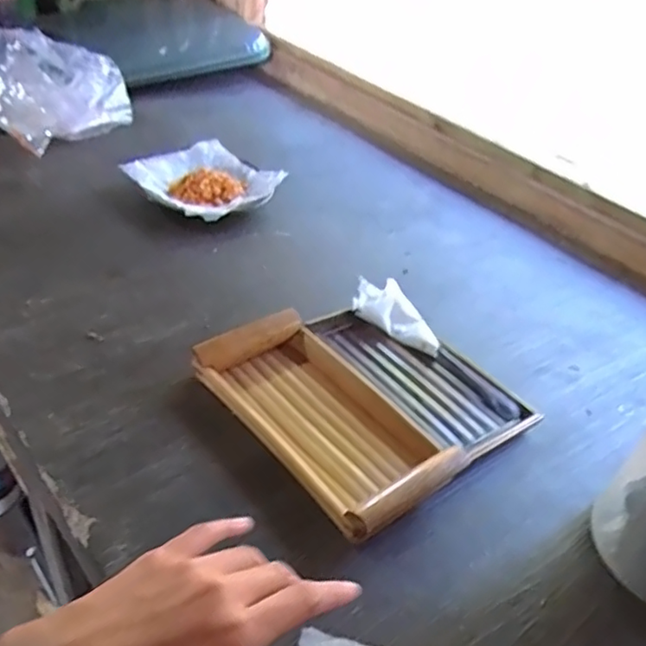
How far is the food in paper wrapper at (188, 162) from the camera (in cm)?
84.3
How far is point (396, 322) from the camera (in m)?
0.648
